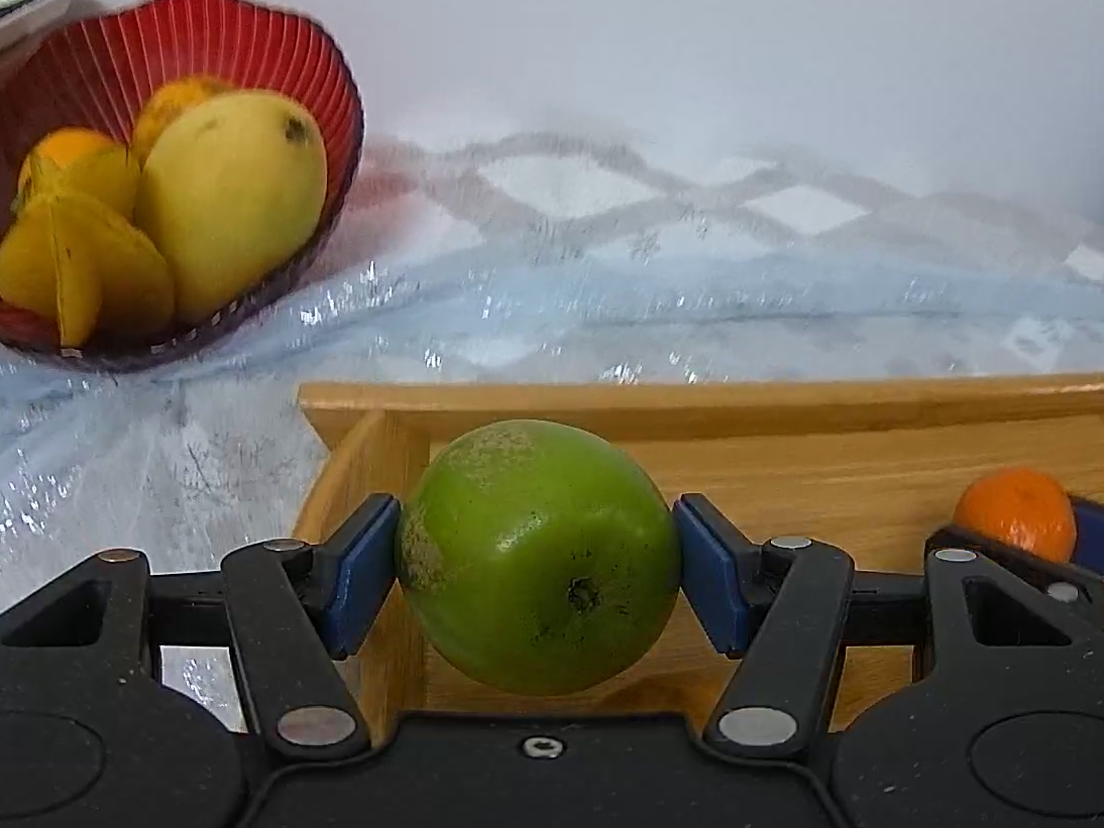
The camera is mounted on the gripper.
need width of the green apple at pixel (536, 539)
5.0 cm
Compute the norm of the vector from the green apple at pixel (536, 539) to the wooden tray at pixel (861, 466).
17.2 cm
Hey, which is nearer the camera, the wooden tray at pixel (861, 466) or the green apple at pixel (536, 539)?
the green apple
